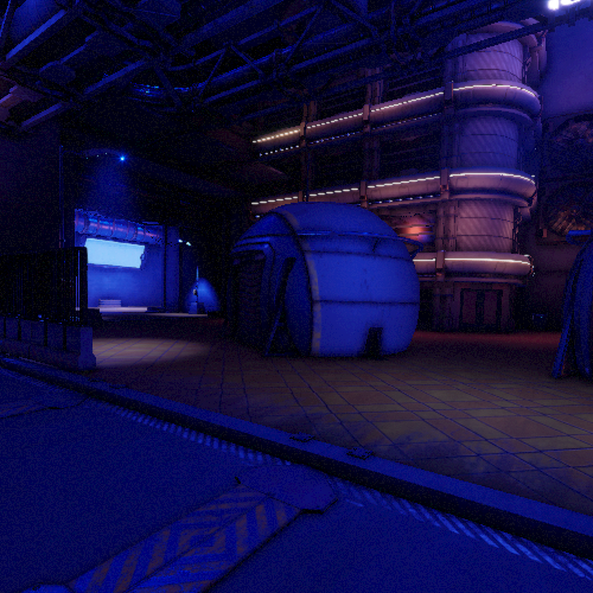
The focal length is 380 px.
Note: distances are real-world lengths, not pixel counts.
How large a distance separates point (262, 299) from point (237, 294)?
3.80 m

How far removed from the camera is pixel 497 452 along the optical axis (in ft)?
14.9

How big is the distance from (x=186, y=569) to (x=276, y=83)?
741 inches

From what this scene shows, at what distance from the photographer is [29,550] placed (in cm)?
281

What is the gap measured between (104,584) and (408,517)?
244 centimetres

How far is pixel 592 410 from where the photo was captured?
6435 mm

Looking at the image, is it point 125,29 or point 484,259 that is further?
point 484,259

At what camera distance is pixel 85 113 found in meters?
17.8

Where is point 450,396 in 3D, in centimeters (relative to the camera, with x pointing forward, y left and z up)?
(718, -298, -195)

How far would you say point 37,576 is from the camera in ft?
8.35

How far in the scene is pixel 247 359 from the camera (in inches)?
422

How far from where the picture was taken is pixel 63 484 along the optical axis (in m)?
3.80

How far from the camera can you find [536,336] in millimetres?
20773

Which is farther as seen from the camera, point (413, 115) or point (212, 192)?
point (212, 192)

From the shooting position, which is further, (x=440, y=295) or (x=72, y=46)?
(x=440, y=295)

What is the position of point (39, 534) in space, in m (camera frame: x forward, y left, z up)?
(3.00, 2.06, -1.91)

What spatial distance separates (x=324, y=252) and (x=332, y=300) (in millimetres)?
1516

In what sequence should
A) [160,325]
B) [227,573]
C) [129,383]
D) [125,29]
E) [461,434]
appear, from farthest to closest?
1. [160,325]
2. [125,29]
3. [129,383]
4. [461,434]
5. [227,573]

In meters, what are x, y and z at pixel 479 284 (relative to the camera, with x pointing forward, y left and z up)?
(22.57, -11.02, 0.70)

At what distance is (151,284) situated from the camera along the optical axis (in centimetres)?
4673

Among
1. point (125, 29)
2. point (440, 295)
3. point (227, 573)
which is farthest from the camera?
point (440, 295)

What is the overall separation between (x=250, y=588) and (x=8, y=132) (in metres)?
20.7

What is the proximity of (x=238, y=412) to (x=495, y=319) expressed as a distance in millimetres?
21345
